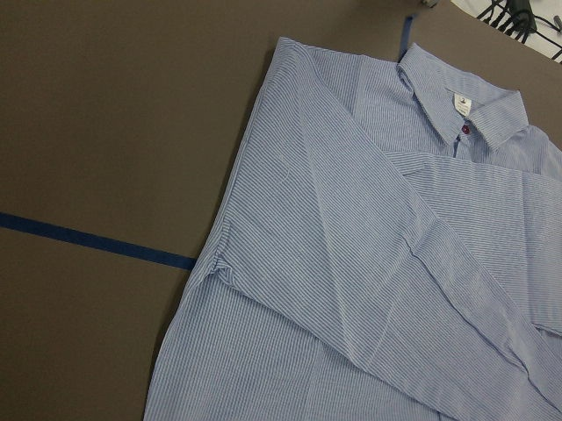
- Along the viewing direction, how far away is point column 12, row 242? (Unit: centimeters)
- about 28.8 centimeters
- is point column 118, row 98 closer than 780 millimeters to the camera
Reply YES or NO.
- YES
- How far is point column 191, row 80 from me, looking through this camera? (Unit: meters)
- about 0.367 meters
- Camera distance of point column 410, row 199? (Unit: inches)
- about 16.8 inches
